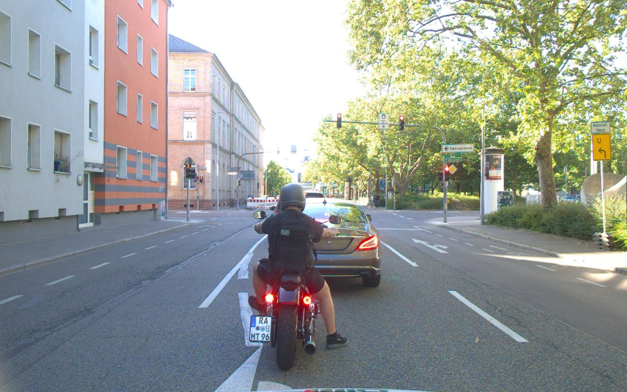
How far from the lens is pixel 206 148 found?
48.1 m

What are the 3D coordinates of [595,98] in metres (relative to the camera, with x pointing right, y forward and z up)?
(10.82, 20.62, 3.52)

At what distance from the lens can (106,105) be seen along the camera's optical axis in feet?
72.0

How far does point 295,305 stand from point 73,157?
1704 cm

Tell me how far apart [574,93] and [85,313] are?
65.7 ft

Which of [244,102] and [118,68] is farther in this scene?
[244,102]

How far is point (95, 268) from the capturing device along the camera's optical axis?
11.2 meters

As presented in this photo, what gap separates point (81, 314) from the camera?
7033 millimetres

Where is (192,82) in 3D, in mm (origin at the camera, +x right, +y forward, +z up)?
(-13098, 54667, 10853)

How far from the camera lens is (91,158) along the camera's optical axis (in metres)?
20.5

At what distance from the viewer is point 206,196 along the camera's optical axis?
48090mm

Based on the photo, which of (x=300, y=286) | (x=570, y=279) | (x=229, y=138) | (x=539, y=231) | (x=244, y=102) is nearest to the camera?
(x=300, y=286)

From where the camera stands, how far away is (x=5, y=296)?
8215mm

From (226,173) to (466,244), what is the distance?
141 feet

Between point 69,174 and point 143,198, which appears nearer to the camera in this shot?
point 69,174

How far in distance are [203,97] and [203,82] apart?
1.24 m

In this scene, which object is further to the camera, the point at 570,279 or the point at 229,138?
the point at 229,138

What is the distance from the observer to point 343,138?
71.1 m

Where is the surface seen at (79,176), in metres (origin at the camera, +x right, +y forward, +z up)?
(-8.73, 19.24, 0.56)

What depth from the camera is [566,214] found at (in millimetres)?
18135

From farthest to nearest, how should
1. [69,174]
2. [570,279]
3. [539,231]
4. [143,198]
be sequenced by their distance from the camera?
1. [143,198]
2. [539,231]
3. [69,174]
4. [570,279]

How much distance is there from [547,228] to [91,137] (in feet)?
59.5

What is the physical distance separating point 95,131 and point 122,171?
348 centimetres
